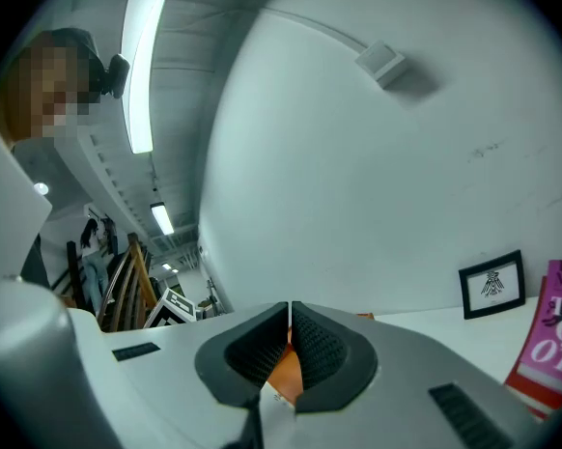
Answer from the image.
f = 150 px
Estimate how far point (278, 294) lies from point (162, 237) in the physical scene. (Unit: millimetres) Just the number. 3422
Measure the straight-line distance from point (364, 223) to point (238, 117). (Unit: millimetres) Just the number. 814
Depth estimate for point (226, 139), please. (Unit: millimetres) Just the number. 867
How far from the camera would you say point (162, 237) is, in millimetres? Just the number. 2889
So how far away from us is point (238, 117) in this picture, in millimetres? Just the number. 693
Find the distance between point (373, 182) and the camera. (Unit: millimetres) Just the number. 312
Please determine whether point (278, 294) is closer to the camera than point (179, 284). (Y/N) Y.
